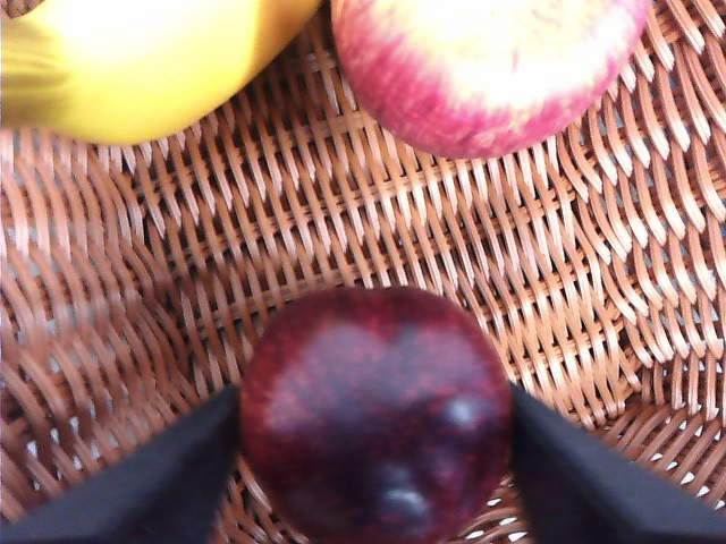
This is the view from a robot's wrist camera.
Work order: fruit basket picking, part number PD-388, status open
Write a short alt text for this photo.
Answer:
Gripper reaching into a wicker basket of fruit
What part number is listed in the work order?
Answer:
The part number listed is PD-388.
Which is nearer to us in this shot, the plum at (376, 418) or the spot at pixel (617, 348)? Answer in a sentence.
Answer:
That would be the plum at (376, 418).
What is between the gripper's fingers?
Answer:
A dark red, round fruit
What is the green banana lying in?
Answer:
The banana is yellow; it's in a wicker basket.
